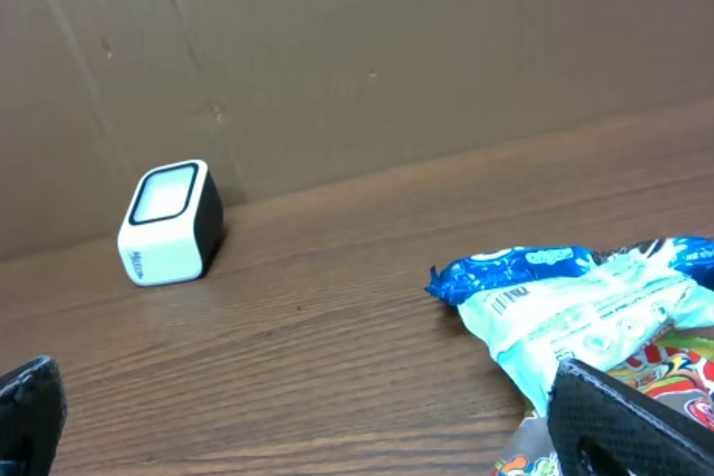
Tell me how much farther the gripper must advance to line up with the packet at x=589, y=318. Measure in m. Answer in a sentence.

Ignoring sideways offset, the packet at x=589, y=318 is ahead of the fingertips along the gripper's axis by 0.134 m.

Relative to where the hand is now, is the packet at x=589, y=318 left or right? Tell me briefly.

The packet at x=589, y=318 lies to the gripper's right.

